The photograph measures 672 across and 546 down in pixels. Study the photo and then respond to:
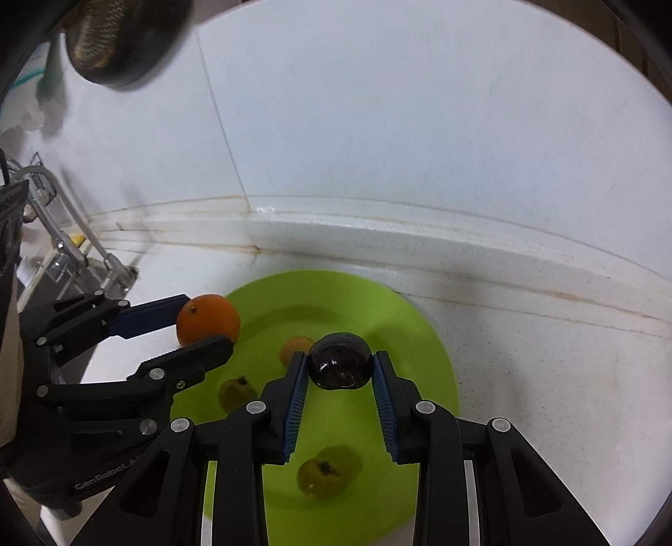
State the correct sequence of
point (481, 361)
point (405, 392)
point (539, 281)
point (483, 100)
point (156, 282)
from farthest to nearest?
point (156, 282) > point (539, 281) > point (481, 361) > point (483, 100) > point (405, 392)

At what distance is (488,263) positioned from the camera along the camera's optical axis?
20.6cm

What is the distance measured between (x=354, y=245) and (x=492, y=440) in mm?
201

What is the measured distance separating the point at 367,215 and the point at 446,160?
85mm

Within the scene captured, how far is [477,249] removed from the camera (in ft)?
0.652

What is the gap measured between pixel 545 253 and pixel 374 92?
7.70 inches

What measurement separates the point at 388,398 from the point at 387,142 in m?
0.166

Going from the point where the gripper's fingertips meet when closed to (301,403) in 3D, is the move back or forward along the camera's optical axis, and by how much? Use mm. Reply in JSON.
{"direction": "back", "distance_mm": 33}

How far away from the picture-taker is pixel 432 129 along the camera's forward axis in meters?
0.147

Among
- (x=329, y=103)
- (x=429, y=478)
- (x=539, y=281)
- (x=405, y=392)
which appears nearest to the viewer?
(x=429, y=478)

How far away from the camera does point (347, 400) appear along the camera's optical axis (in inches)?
6.60

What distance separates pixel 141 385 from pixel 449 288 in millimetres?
235

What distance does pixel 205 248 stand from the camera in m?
0.297

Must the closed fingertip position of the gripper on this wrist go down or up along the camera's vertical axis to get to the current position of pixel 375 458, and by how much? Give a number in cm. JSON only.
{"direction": "down", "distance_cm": 7.2}

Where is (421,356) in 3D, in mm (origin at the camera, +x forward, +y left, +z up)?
(169, -57, -47)

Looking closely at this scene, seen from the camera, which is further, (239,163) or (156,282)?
(156,282)

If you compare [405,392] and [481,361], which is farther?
[481,361]

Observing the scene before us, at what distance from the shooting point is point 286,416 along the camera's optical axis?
0.254 feet

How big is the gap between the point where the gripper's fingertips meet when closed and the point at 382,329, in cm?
6.8

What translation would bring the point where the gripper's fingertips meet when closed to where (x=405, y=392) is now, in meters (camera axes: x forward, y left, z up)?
(-0.041, -0.023, -0.002)

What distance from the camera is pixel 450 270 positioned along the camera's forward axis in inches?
8.87

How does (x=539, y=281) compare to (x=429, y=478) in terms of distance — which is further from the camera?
(x=539, y=281)

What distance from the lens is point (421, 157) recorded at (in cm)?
16.6

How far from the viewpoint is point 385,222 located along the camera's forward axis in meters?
0.218

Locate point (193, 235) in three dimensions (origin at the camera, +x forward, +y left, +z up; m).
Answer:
(0.292, 0.189, 0.067)

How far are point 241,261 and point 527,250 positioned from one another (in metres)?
0.289

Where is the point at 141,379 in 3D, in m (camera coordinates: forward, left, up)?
(0.083, 0.086, -0.039)
